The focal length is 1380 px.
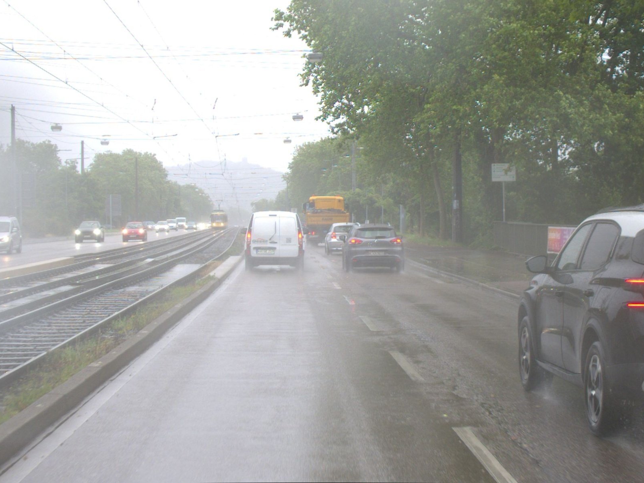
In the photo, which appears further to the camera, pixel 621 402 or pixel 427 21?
pixel 427 21

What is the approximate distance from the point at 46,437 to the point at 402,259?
30513mm

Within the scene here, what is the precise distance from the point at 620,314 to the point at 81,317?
15906 millimetres

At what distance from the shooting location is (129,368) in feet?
44.7

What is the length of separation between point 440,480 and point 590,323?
147 centimetres

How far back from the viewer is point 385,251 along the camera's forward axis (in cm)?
3934

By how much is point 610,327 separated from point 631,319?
0.59 feet

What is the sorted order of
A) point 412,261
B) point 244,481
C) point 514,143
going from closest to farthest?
1. point 244,481
2. point 412,261
3. point 514,143

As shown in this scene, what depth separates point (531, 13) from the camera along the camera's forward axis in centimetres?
5261

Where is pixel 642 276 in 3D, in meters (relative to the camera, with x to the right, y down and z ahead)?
(1.99, 0.22, 8.60)

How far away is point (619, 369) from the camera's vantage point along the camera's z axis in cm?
892

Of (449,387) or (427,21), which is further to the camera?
(427,21)

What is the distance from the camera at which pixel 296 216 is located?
39.7m

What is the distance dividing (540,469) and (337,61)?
174ft

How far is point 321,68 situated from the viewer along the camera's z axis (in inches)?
2354

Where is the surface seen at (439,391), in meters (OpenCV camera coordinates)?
(1.04, 1.31, 12.16)

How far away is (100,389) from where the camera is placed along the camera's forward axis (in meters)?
12.0

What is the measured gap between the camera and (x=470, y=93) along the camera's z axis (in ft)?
172

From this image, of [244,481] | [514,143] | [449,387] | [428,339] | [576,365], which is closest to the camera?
[244,481]

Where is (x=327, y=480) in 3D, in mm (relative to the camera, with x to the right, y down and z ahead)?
(32, 1373, 7993)

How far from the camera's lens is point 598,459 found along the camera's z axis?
28.1 feet

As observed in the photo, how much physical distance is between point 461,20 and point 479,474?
48842mm
